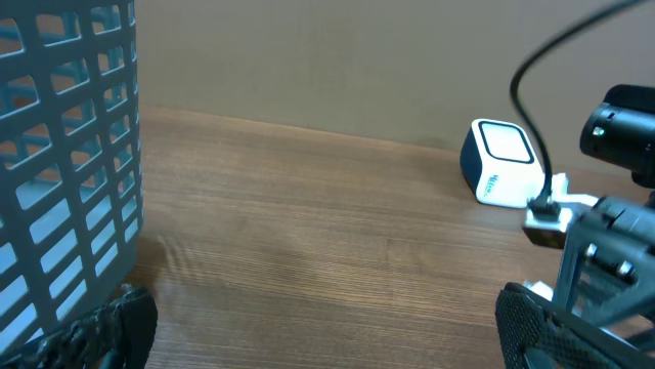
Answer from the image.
1. What is the current distance between the fingertips and the grey basket at (72,193)? In cm, please. No need to be exact. Just the number.
17
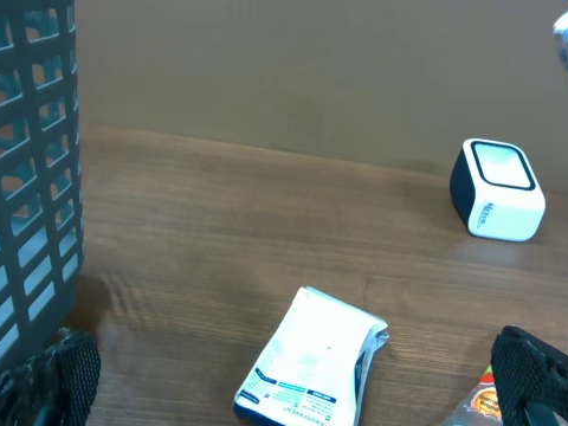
2. What is the current distance between the fingertips and the grey basket at (1,224)? In cm, please. No need to be exact. Just the number.
18
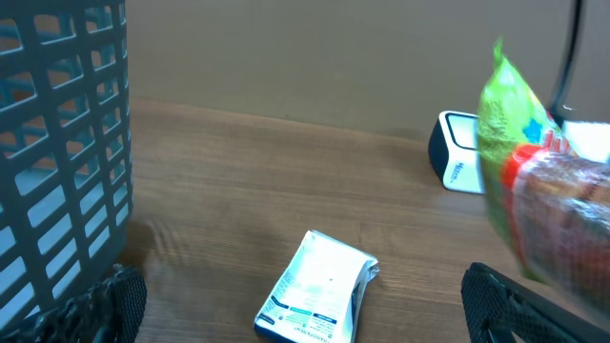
3. What is the current distance between the fingertips and the grey basket at (67,180)? In cm, please. No need to be exact. Just the number.
18
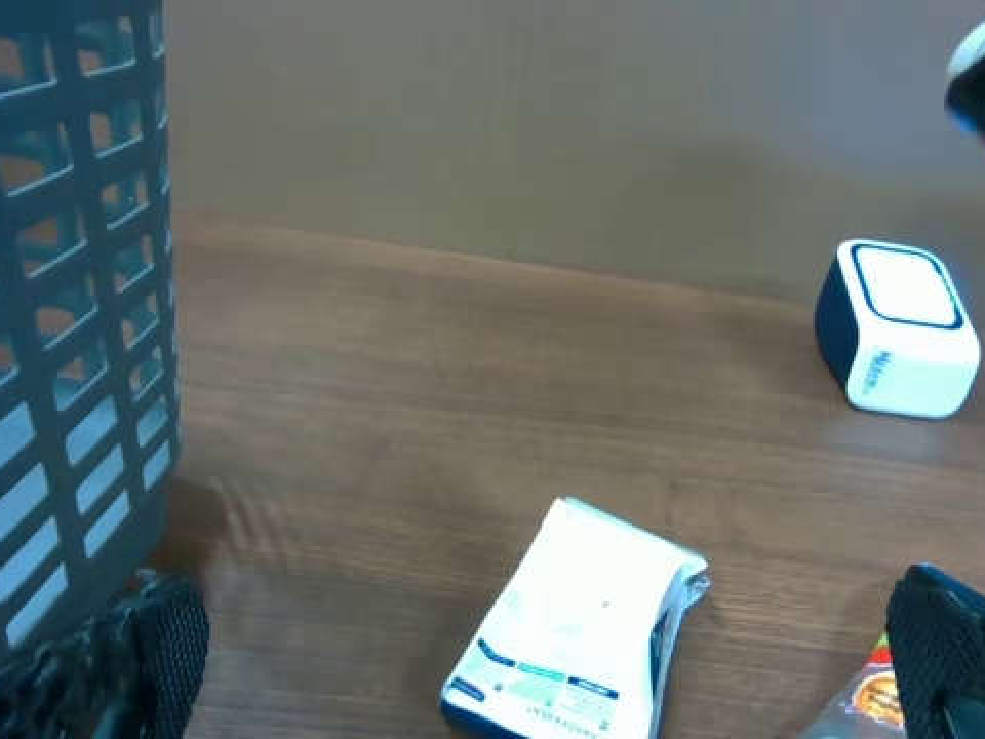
4. What is the current distance between the fingertips and the grey basket at (37,389)? In cm, please. No need to be exact. Just the number.
18
